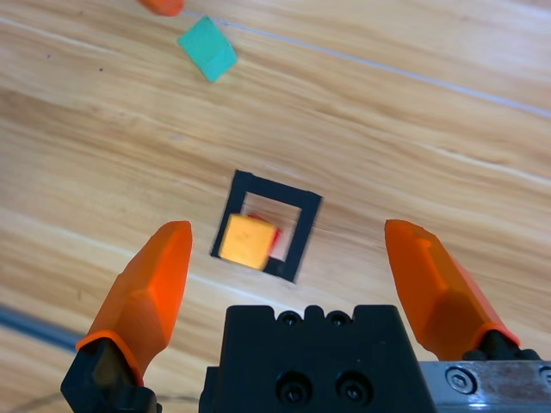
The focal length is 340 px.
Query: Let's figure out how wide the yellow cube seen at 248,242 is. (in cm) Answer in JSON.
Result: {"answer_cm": 4.5}
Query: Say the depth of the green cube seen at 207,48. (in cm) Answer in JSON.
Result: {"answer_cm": 33.9}
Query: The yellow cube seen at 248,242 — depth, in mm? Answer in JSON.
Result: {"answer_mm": 302}
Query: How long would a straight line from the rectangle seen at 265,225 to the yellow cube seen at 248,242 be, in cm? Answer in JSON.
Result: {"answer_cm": 2.1}
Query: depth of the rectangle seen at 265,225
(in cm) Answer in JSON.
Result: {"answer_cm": 30.2}
